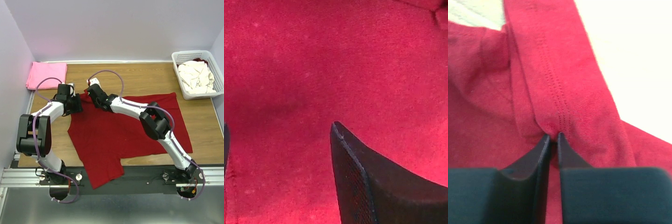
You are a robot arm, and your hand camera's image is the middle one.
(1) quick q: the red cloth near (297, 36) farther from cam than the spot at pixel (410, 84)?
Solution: No
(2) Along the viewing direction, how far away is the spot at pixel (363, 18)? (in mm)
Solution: 165
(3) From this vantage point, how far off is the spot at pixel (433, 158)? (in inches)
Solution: 8.6
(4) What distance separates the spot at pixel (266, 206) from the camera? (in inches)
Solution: 7.3
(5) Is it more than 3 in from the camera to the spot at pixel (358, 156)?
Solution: Yes
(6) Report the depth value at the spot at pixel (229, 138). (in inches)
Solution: 5.6
